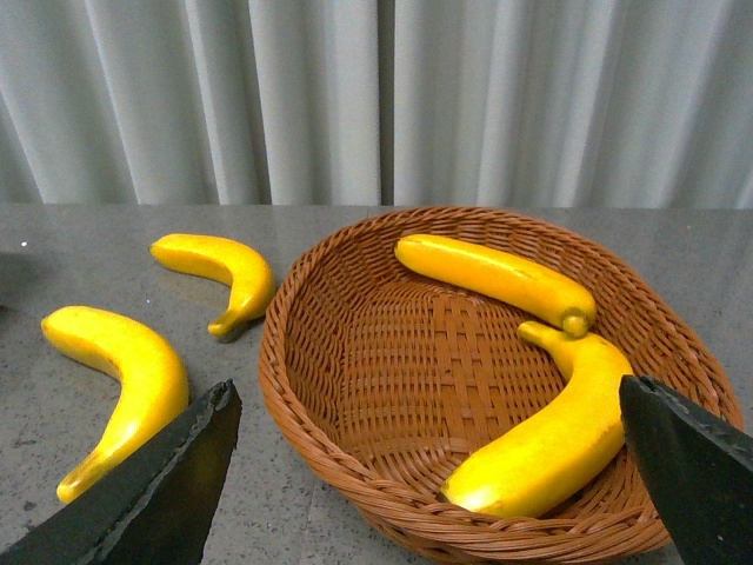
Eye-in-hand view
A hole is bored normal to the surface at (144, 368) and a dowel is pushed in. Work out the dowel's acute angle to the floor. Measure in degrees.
88°
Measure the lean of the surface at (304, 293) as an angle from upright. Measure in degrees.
22°
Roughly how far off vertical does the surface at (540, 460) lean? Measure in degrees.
78°
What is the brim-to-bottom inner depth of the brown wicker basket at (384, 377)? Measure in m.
0.057 m
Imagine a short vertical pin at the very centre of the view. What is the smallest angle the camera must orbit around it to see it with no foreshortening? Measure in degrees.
29°
